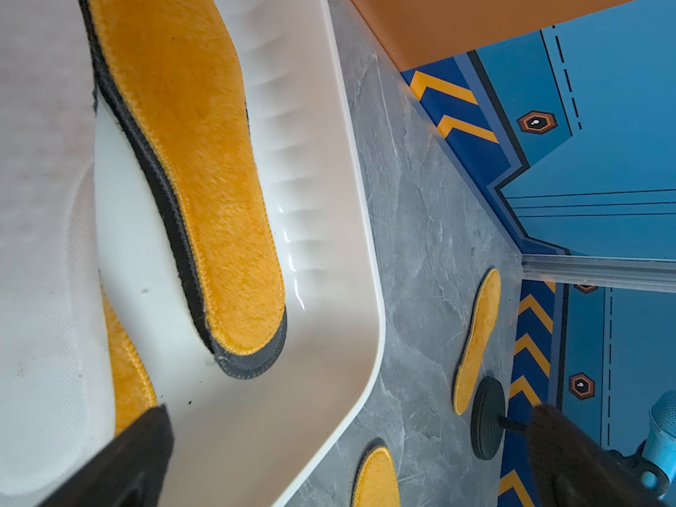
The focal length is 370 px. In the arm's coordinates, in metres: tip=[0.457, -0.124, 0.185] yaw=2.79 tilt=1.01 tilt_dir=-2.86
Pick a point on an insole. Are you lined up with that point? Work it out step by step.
Insole: pixel (167, 61)
Going straight down, the gripper lands at: (132, 339)
Gap right in the picture ~ 0.012 m
Gap up in the picture ~ 0.131 m
Picture right, in the arm's axes = (cos(yaw), sin(yaw)) = (cos(2.79), sin(2.79)) = (-0.939, 0.344)
Picture up, in the arm's axes = (-sin(yaw), cos(yaw)) = (-0.344, -0.939)
Move = gap right * picture right + gap up * picture up = 0.012 * (-0.939, 0.344) + 0.131 * (-0.344, -0.939) = (-0.056, -0.119) m
Target = tip + move = (0.457, -0.124) + (-0.056, -0.119) = (0.401, -0.243) m
Distance to move = sqrt((-0.056)**2 + (-0.119)**2) = 0.132 m
Lined up (within 0.02 m)? 0.132 >= 0.02, so no
